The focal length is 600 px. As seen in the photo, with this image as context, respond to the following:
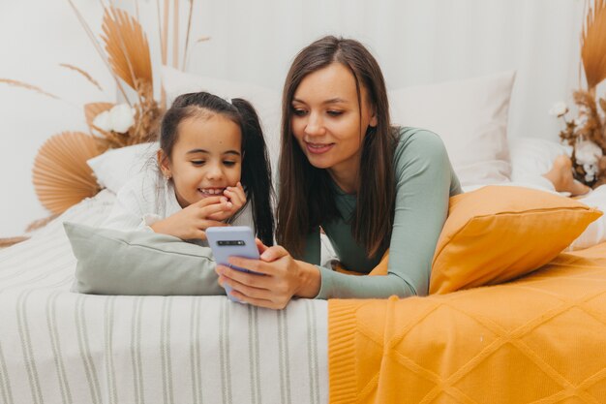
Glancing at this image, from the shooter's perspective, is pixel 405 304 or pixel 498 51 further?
pixel 498 51

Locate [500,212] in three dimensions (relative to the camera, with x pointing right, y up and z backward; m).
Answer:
(0.34, -0.02, -1.04)

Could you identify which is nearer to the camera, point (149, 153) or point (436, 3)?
point (149, 153)

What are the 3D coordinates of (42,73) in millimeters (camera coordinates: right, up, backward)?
(-1129, 557, -2592)

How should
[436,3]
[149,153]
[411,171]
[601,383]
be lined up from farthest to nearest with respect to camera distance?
[436,3]
[149,153]
[411,171]
[601,383]

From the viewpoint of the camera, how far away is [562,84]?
2.75m

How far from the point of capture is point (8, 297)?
101 cm

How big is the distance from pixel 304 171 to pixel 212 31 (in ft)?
4.99

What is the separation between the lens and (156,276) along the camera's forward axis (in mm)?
1036

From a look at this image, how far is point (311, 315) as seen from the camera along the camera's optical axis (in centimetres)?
98

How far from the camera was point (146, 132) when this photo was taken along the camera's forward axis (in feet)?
8.02

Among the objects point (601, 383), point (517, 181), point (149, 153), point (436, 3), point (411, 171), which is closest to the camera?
point (601, 383)

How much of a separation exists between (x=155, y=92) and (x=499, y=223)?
2.10m

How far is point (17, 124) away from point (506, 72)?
6.80 feet

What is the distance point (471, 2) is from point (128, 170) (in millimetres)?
1672

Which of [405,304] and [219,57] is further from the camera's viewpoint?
[219,57]

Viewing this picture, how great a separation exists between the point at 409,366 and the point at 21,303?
2.10ft

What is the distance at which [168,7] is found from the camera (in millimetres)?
2668

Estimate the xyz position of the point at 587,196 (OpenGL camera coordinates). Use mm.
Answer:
(1047, 21, -2209)

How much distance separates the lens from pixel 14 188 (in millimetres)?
2637

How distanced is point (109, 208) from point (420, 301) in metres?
1.45

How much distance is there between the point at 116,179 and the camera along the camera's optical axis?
2164mm

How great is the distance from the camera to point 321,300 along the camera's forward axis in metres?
1.02
